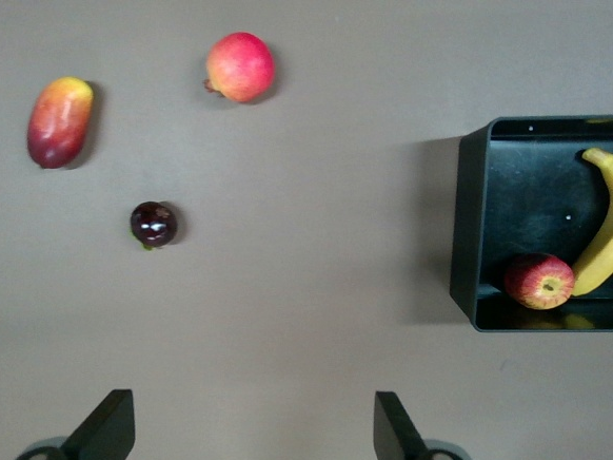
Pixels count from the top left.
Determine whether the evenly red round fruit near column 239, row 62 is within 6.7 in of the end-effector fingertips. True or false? False.
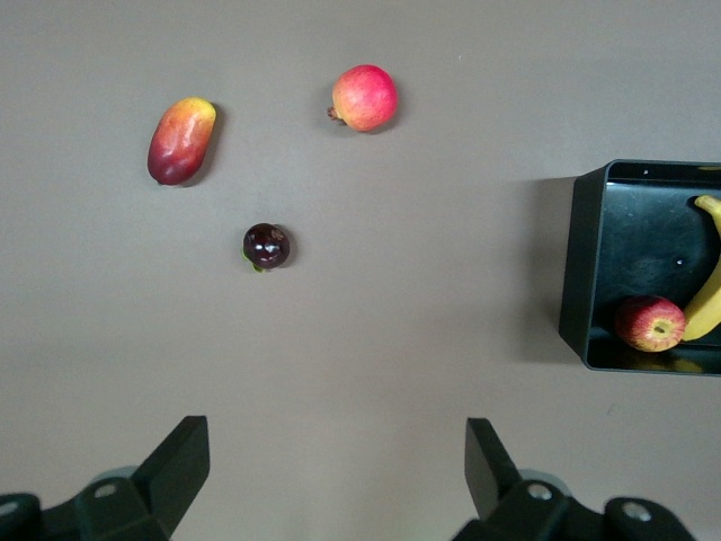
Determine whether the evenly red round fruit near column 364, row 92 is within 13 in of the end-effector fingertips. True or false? False.
